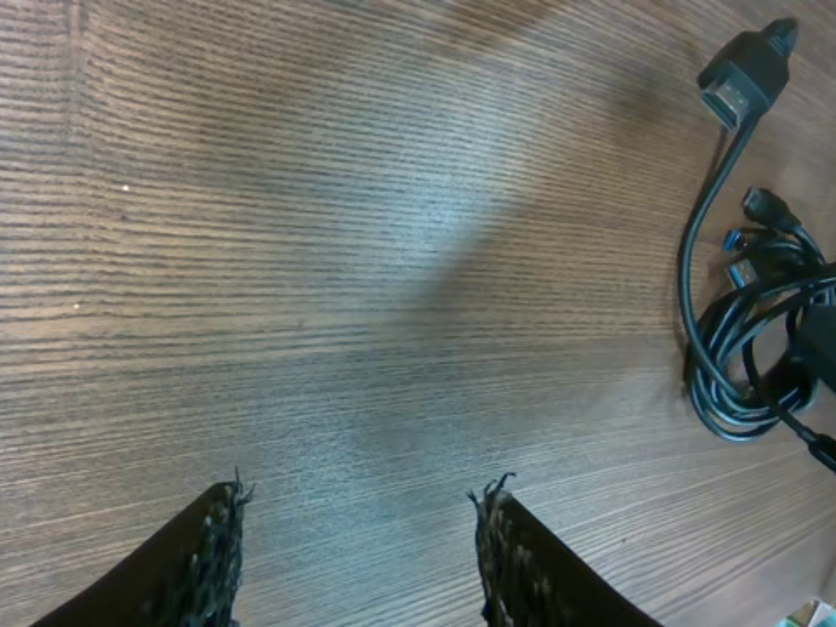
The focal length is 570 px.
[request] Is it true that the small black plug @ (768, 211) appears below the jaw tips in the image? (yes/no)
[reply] no
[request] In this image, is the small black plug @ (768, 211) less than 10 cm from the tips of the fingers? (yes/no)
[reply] no
